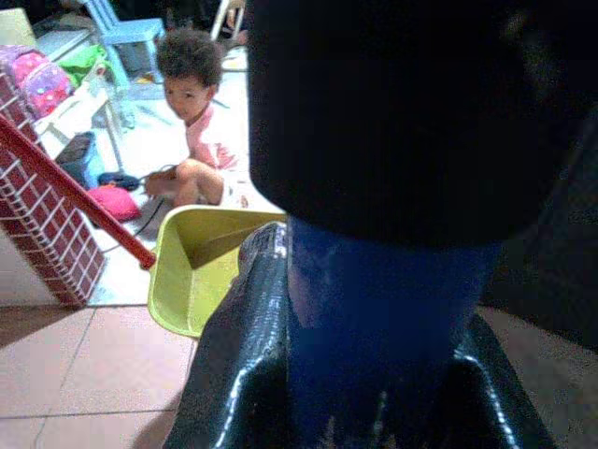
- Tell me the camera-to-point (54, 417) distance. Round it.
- 86 centimetres
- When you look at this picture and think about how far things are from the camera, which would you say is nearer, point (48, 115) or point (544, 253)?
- point (544, 253)
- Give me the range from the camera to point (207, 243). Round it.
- 75 centimetres
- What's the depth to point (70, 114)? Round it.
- 111 centimetres
